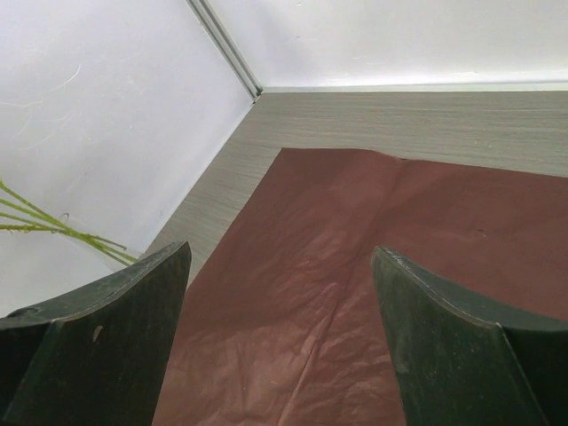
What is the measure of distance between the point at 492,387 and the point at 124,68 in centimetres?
79.1

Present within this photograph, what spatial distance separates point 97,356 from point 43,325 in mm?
21

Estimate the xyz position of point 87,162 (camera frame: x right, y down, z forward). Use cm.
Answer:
(-38.7, -9.8, 67.3)

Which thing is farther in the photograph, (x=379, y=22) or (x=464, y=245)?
(x=379, y=22)

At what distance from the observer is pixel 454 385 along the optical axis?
7.8 cm

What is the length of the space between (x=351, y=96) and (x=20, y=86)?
1.942 ft

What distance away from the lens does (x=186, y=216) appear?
0.727 m

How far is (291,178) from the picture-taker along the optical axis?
63.7 centimetres

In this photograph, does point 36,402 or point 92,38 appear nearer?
point 36,402

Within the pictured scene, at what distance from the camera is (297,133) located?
714 millimetres

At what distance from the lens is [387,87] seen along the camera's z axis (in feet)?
2.187

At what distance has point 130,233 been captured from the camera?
30.10 inches

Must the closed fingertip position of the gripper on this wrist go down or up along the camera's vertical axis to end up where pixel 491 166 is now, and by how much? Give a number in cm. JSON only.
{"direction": "up", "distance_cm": 8.1}

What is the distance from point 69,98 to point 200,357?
1.696ft

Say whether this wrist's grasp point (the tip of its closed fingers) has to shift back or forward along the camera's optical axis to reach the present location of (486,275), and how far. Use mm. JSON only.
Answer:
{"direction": "forward", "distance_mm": 241}

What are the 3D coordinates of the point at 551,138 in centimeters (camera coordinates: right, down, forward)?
(35.0, -9.9, 45.3)

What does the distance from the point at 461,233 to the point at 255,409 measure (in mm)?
336

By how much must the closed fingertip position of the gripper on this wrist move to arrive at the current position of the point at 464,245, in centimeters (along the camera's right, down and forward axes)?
(22.1, 2.2, 27.2)

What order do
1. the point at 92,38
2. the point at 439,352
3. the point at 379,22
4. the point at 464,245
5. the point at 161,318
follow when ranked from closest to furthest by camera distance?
the point at 439,352, the point at 161,318, the point at 464,245, the point at 379,22, the point at 92,38

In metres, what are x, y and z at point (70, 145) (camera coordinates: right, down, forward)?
(-0.404, -0.126, 0.648)

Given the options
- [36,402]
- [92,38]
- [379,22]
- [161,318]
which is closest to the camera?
[36,402]

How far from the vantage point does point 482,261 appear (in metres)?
0.401

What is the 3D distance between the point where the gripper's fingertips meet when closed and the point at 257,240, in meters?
0.440

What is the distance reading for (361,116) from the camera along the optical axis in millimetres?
652

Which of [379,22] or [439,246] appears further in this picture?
[379,22]

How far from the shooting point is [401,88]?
2.118 ft

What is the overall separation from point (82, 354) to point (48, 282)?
73.9 centimetres
